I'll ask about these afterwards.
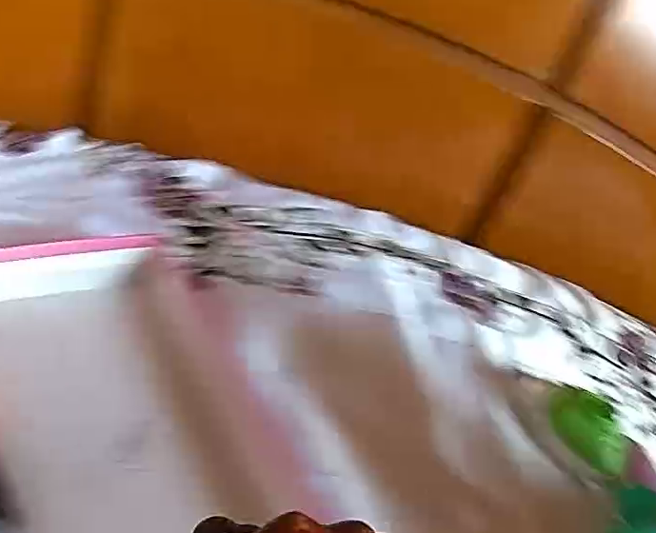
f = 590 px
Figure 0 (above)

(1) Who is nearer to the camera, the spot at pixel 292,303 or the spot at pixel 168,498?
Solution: the spot at pixel 168,498
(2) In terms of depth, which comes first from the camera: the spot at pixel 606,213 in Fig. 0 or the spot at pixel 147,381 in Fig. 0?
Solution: the spot at pixel 147,381 in Fig. 0
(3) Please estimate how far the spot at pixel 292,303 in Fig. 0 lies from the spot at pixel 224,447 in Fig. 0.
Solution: 0.123 m
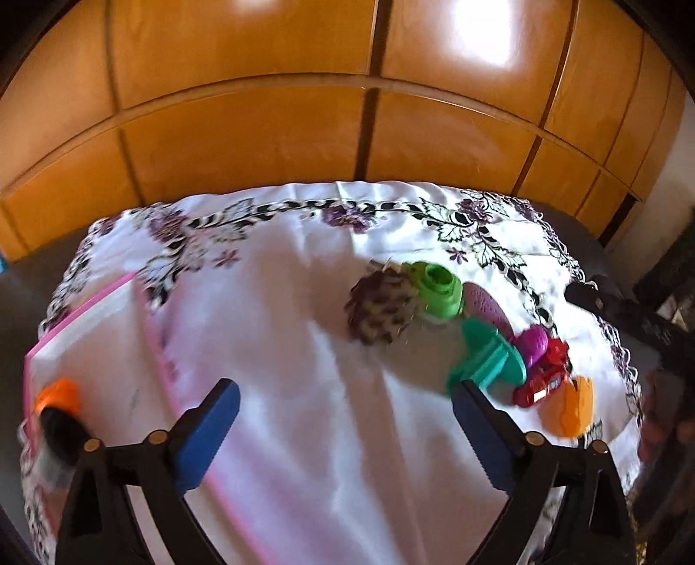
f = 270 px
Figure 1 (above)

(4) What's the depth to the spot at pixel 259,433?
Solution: 0.158 m
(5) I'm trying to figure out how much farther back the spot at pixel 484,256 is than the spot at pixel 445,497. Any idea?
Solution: 0.161 m
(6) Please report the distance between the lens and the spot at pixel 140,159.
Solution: 0.272 m
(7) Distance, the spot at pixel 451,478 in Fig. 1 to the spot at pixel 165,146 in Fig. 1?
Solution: 0.510 m
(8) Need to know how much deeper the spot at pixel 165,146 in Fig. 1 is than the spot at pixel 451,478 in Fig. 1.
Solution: 0.121 m
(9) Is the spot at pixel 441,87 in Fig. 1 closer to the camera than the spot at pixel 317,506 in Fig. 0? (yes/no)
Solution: no
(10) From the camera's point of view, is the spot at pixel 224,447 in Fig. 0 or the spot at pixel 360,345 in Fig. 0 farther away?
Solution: the spot at pixel 360,345 in Fig. 0
